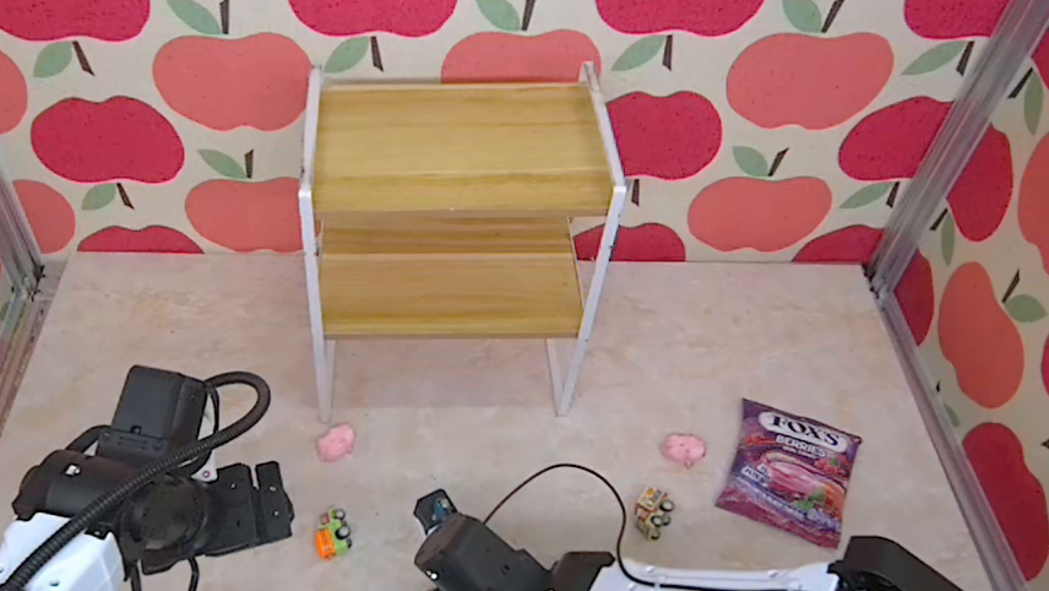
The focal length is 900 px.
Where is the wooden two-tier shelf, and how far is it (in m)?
(435, 211), 0.819 m
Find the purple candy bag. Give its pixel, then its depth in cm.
(787, 471), 99.8 cm
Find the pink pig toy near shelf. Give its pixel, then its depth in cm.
(336, 445), 102.9 cm
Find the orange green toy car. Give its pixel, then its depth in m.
(332, 537), 0.952 m
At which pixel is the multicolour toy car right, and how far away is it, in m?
(652, 509), 0.970 m
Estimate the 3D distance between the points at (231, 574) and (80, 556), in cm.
44.4
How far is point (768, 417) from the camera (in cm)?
105.2
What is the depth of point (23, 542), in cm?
52.5
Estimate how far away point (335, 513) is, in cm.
96.8
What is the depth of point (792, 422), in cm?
104.4
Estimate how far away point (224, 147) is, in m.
1.128
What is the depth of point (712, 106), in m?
1.091
